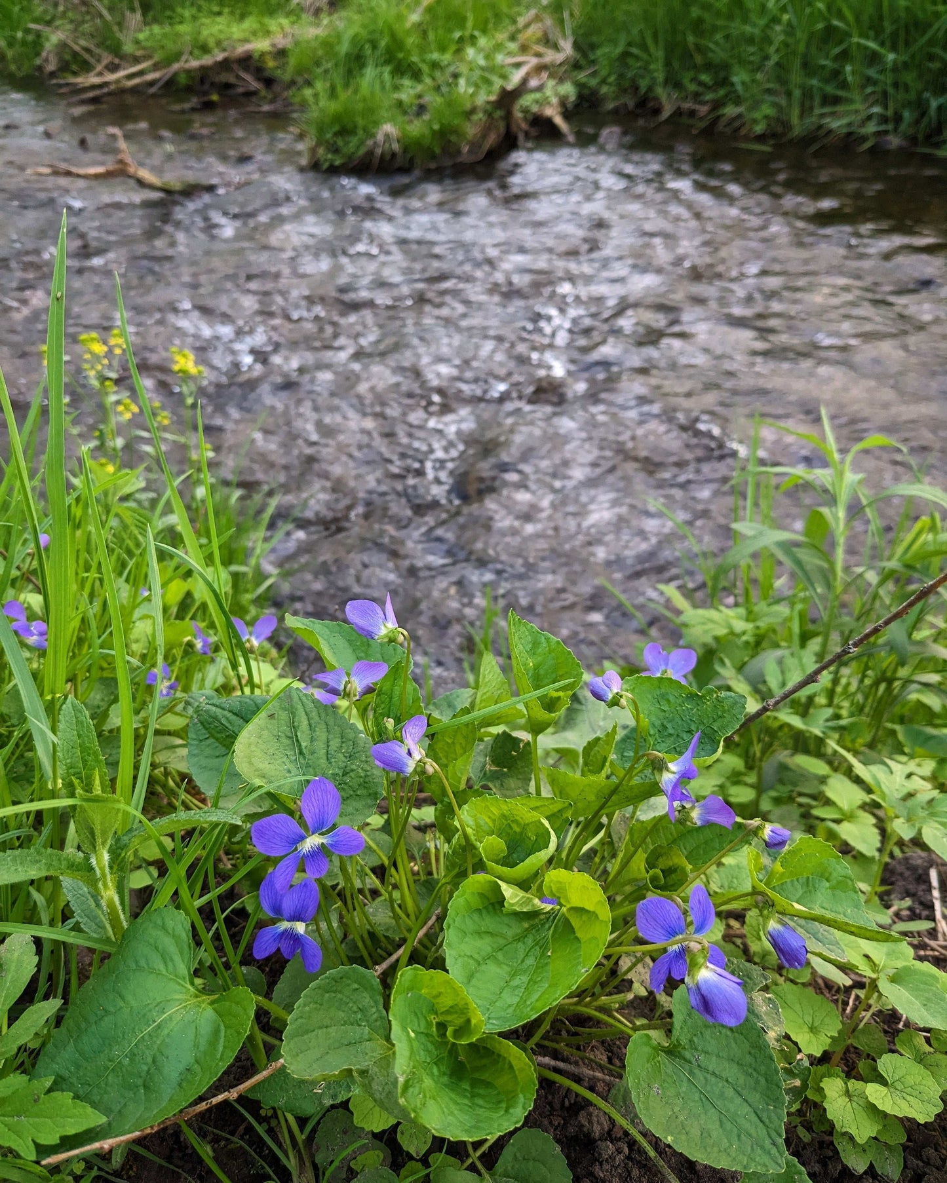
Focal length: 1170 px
Prompt: How long is the clump of violets at (691, 956), measured along its longest visible side?
Response: I'd say 3.8 centimetres.

Prompt: Would the green heart-shaped leaf at (145, 1028) go between two walls 6 centimetres apart?
Response: yes

Prompt: Say how far the clump of violets at (691, 956) is from the green grass blade at (56, 483).
Response: Somewhere around 22.6 centimetres.

Prompt: Would you say the green grass blade at (56, 483) or the flower stem at (458, 819) is farther from the camera?
Response: It's the green grass blade.

